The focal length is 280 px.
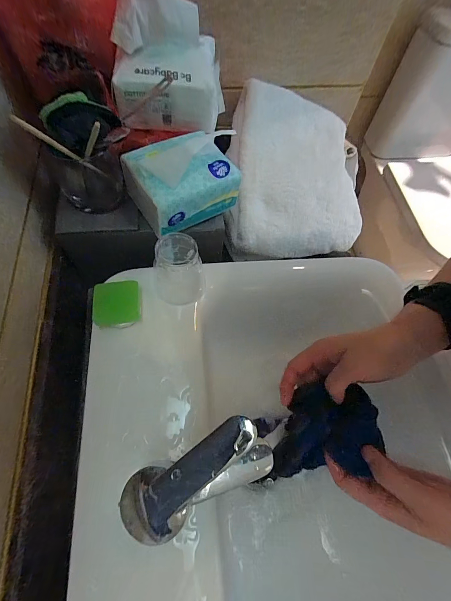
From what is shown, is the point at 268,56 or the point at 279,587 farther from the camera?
the point at 268,56

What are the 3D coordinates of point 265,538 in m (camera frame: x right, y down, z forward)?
(0.052, 0.309, 0.352)

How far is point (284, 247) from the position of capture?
1.566 feet

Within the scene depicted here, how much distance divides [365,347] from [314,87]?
1.602 ft

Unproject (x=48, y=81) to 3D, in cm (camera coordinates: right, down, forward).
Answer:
(-20.1, -24.8, 33.1)

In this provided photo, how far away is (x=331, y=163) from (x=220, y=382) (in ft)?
1.40

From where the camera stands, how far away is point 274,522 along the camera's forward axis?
1.196 feet

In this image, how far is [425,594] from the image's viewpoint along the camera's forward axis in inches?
11.79

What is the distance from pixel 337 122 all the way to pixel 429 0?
2.322 feet

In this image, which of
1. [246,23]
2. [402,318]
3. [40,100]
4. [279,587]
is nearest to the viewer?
[402,318]

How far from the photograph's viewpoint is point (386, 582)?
0.31 meters

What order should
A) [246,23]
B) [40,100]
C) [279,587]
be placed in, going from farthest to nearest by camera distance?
[246,23]
[40,100]
[279,587]

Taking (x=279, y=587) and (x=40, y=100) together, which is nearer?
(x=279, y=587)

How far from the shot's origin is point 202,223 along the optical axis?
40.1cm

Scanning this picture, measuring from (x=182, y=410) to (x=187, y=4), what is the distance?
1.482ft

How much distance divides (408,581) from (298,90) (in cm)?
71.6

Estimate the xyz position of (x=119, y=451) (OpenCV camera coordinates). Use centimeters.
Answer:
(-11.4, 16.4, 29.6)

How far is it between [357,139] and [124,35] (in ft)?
3.86

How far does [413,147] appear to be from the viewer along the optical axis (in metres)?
1.27

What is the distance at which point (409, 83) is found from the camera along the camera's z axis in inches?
41.35

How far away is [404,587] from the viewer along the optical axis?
0.31 m

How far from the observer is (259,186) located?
0.46m

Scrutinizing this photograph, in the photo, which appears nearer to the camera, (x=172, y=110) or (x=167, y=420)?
(x=167, y=420)
